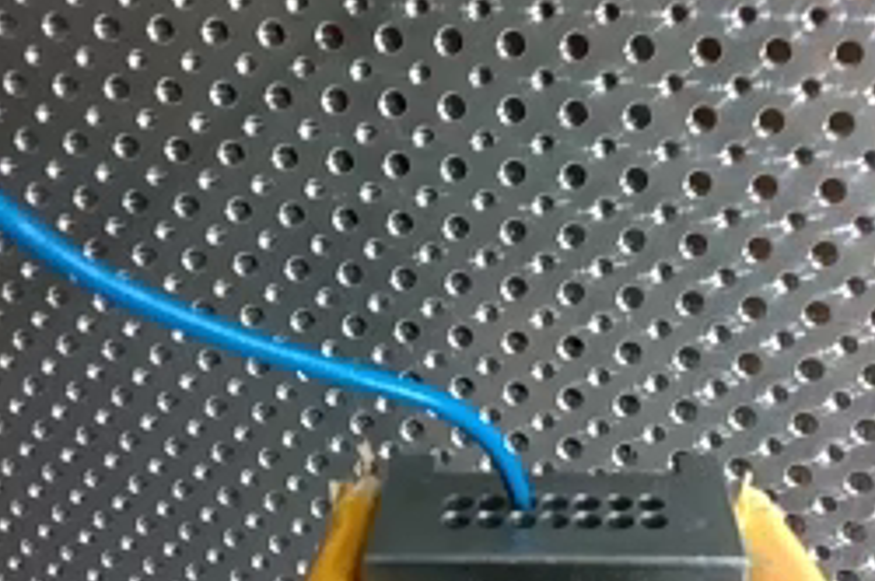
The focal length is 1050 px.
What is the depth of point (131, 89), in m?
0.361
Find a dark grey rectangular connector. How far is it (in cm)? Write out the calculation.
Pixel: (621, 558)
Endpoints: (369, 546), (743, 546)
Size in the image = 743 - 369 = 374 px
Real size ~ 4.0 cm
Distance = focal length * real size / size in the image = 1050 * 4.0 / 374 = 11.2 cm
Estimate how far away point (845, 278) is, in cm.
33.1
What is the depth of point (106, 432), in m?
0.426
